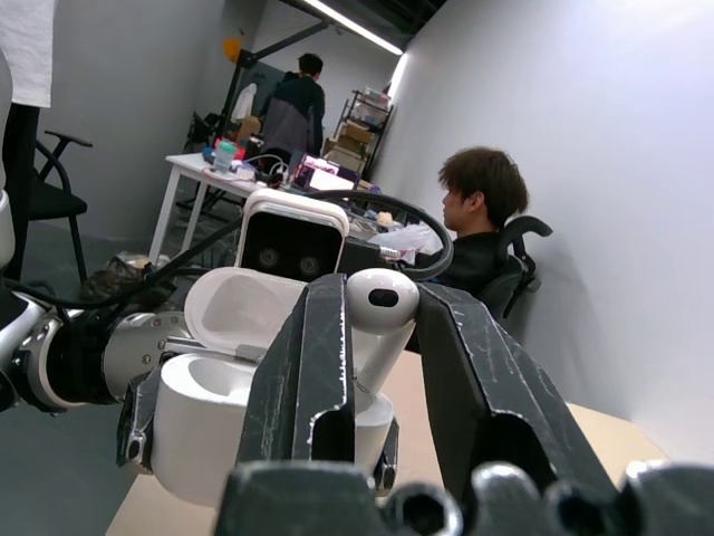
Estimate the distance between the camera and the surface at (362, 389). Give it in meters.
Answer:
0.136
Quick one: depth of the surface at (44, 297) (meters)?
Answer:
0.279
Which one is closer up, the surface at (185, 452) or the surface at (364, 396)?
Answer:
surface at (185, 452)
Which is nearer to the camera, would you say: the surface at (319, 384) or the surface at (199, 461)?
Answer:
surface at (319, 384)
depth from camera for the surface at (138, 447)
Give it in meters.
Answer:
0.107
